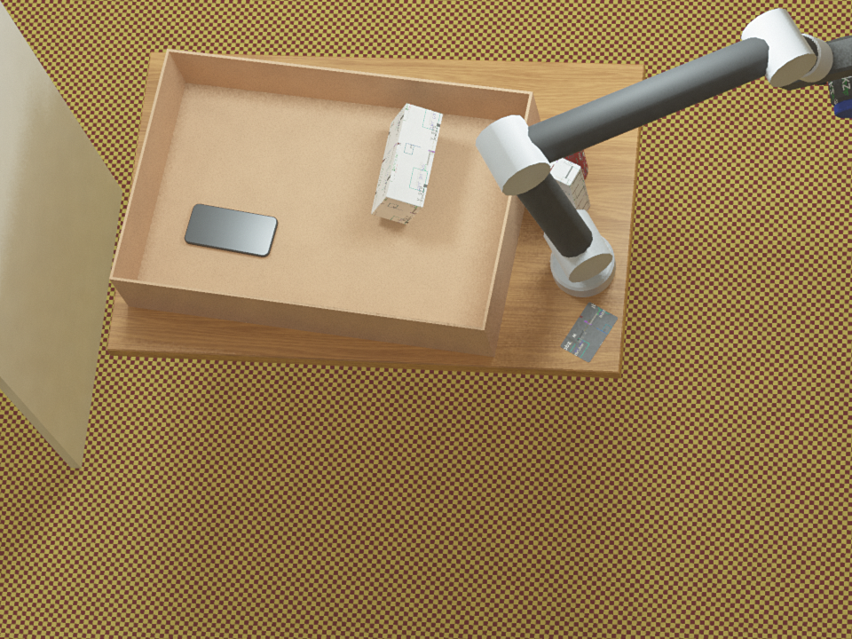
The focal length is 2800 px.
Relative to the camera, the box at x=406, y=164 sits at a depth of 4.37 m.
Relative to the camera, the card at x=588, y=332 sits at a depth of 4.34 m.
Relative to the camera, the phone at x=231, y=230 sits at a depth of 4.48 m.
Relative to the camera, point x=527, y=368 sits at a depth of 4.33 m.
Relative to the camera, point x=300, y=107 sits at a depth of 4.55 m.
